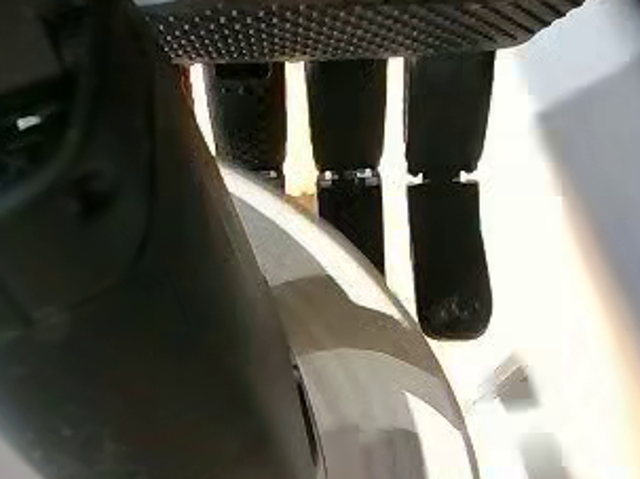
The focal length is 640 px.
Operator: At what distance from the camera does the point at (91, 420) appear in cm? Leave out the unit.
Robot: 5.6
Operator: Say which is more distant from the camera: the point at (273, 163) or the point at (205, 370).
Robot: point at (273, 163)
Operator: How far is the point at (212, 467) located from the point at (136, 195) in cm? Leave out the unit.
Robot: 3.6
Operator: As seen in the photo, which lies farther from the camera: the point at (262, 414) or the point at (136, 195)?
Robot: point at (262, 414)
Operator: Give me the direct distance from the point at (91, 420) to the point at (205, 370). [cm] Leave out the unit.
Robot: 1.2
